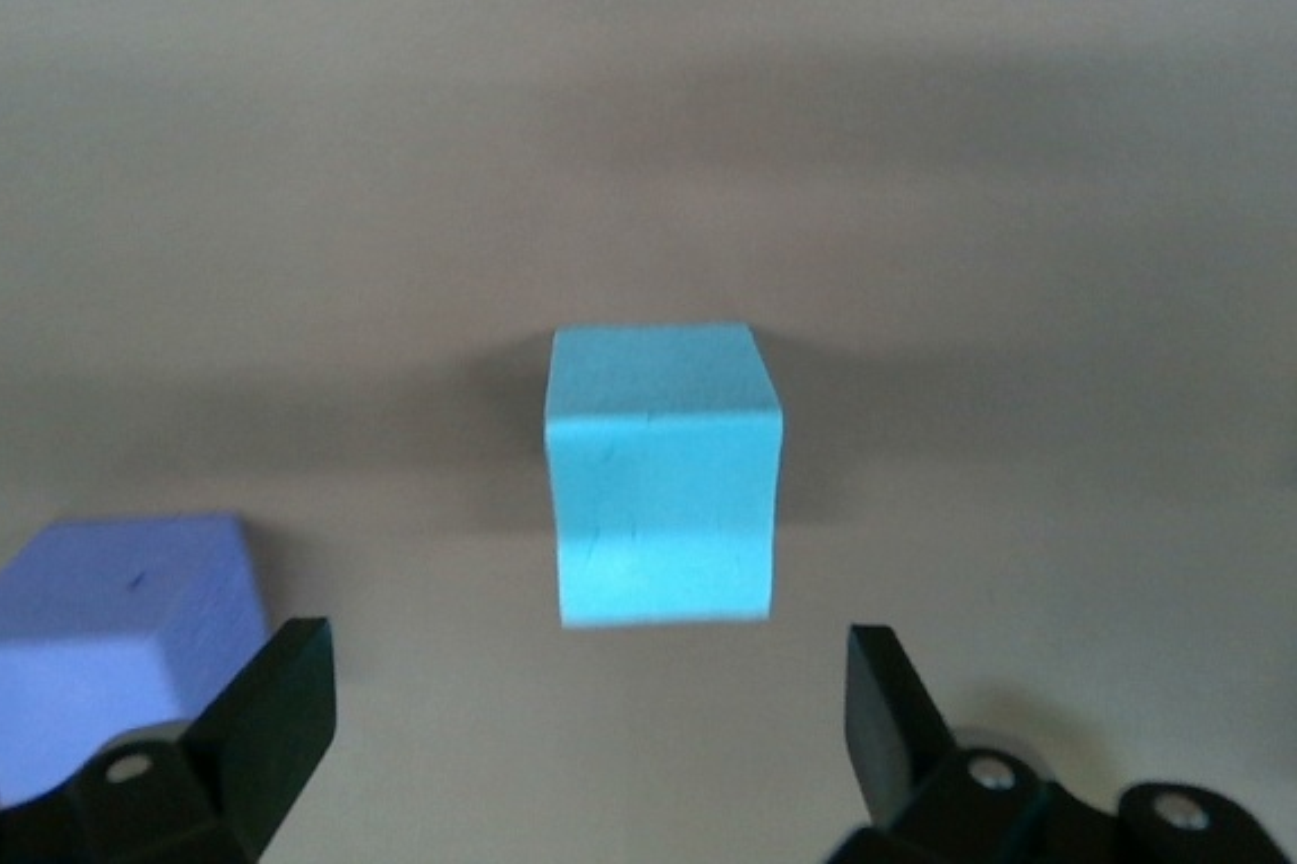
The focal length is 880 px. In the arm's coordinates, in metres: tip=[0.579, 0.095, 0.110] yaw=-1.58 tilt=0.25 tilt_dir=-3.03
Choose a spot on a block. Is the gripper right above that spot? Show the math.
Block: pixel (662, 413)
Going straight down, the gripper lands at: (601, 479)
Error right in the picture ~ 0.016 m
Error up in the picture ~ 0.016 m
Picture right, in the arm's axes = (cos(yaw), sin(yaw)) = (cos(-1.58), sin(-1.58)) = (-0.009, -1.000)
Picture up, in the arm's axes = (-sin(yaw), cos(yaw)) = (1.000, -0.009)
Move = error right * picture right + error up * picture up = 0.016 * (-0.009, -1.000) + 0.016 * (1.000, -0.009) = (0.016, -0.016) m
New position = tip + move = (0.579, 0.095) + (0.016, -0.016) = (0.595, 0.079) m
Distance to move = sqrt(0.016**2 + (-0.016)**2) = 0.023 m
Lined up (within 0.02 m)? 0.023 >= 0.02, so no
